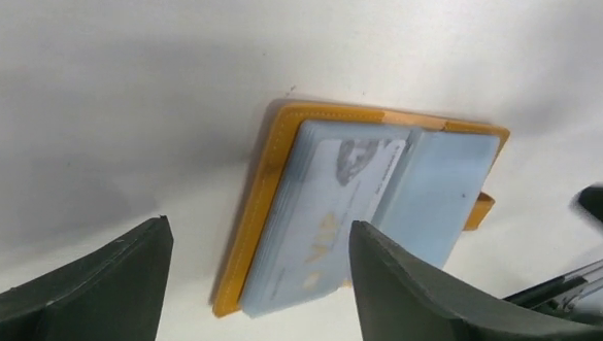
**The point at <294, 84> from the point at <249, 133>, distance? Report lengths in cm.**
2.4 centimetres

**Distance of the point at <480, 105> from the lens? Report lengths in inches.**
9.4 inches

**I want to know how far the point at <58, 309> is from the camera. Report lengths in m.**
0.072 metres

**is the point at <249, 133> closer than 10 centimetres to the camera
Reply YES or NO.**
NO

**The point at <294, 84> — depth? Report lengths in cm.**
16.4 centimetres

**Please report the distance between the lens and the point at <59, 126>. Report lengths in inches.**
4.9 inches

